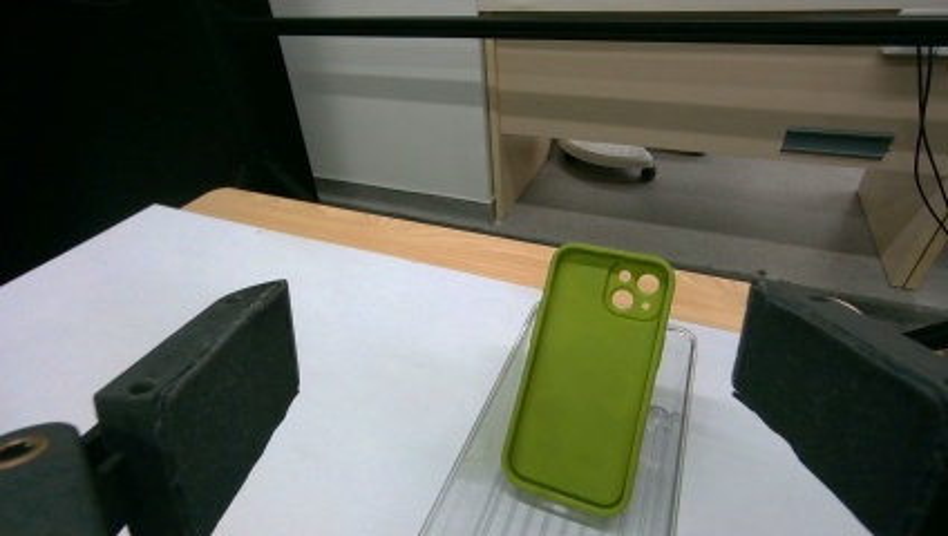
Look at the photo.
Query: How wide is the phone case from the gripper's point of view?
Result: 7.4 centimetres
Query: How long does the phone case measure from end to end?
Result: 15.2 centimetres
